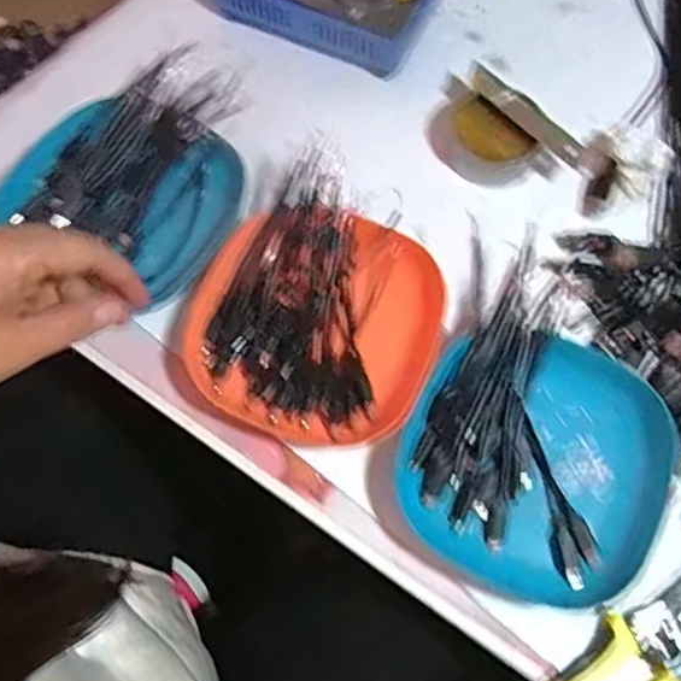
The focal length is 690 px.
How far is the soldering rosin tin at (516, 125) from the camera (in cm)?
46.5
